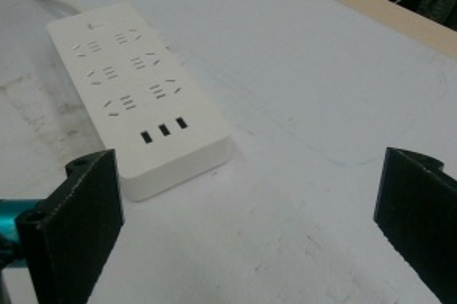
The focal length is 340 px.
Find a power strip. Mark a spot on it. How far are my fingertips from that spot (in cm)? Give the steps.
Where the fingertips would meet: pixel (248, 207), depth ≈ 11.2 cm
Power strip: pixel (158, 121), depth ≈ 25.2 cm
Forward = object depth - fingertip depth = 25.2 - 11.2 = 14.0 cm
Right of the fingertips ≈ -5.5 cm
Down from the fingertips ≈ -5.5 cm
Distance = sqrt(forward^2 + right^2 + down^2) = sqrt(14.0^2 + (-5.5)^2 + (-5.5)^2) = 16.0 cm
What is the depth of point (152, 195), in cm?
24.7
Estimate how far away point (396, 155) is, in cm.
10.0
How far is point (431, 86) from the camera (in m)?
0.316
